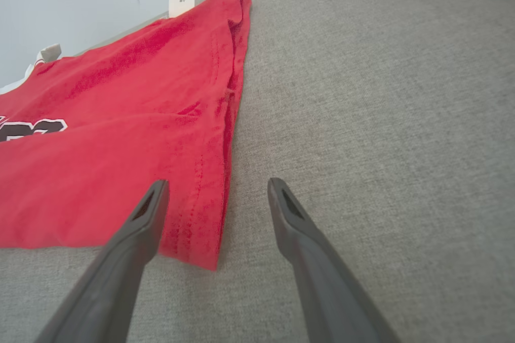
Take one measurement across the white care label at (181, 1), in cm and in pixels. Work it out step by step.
Real span ≈ 2.5 cm
Opposite edges: (169, 2), (194, 1)
Span in the image = √((194 - 169)² + (2 - 1)²) = 25 px
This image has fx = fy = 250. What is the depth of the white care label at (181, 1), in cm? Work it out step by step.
Depth = focal length × real span / span in the image = 250 × 2.5 / 25 = 25.0 cm
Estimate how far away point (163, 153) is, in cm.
15.1
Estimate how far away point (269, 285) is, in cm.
10.3
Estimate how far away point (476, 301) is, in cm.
8.1
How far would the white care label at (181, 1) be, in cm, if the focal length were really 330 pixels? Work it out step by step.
Depth = focal length × real span / span in the image = 330 × 2.5 / 25 = 33.0 cm
